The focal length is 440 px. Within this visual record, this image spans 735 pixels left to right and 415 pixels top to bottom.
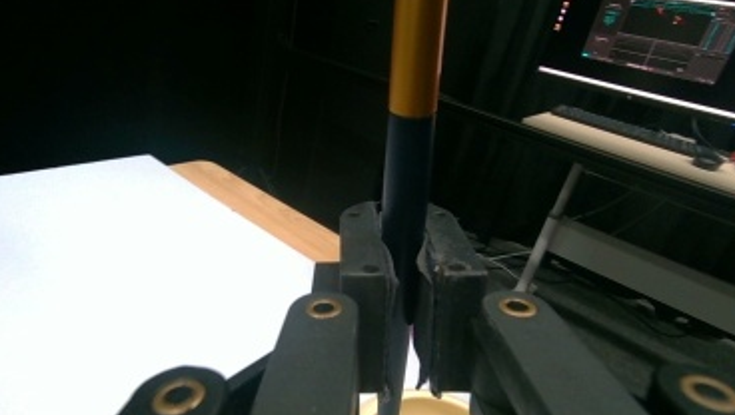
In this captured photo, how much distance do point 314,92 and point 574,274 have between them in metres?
1.38

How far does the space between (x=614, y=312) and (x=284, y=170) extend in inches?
57.12

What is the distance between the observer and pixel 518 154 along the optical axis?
1.94 m

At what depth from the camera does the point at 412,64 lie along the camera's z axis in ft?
0.25

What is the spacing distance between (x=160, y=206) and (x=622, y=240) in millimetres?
1659

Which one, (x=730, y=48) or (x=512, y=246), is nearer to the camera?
(x=730, y=48)

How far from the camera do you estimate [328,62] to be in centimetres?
131.3

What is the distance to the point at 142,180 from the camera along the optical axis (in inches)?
21.95

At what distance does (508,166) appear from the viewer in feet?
6.48

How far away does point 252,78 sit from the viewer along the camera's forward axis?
1.47 m

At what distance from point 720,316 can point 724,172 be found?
59.9 cm

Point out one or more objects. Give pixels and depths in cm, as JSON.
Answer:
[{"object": "slim pen-like stick", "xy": [410, 152], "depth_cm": 8.3}]

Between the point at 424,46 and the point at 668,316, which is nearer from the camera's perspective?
the point at 424,46

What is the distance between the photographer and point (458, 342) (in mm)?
79

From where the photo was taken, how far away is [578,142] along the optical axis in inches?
39.30

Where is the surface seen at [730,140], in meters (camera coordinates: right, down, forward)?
(1.060, -0.196, 1.295)

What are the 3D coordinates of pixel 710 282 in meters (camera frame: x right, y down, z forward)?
(1.102, 0.242, 1.419)

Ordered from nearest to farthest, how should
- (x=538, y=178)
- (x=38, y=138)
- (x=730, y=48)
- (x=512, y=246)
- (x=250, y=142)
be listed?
(x=38, y=138), (x=730, y=48), (x=250, y=142), (x=538, y=178), (x=512, y=246)
